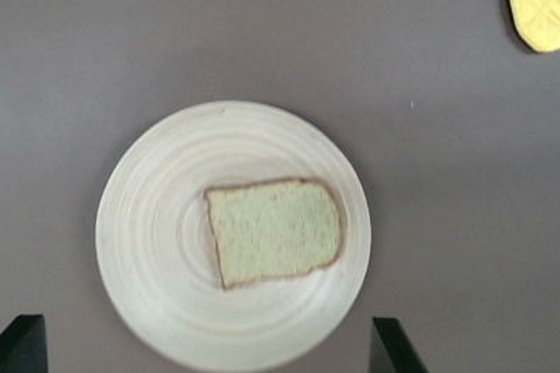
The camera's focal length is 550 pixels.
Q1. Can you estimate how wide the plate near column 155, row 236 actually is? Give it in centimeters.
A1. 30.2 cm

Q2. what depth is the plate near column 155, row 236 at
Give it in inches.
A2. 24.4 in

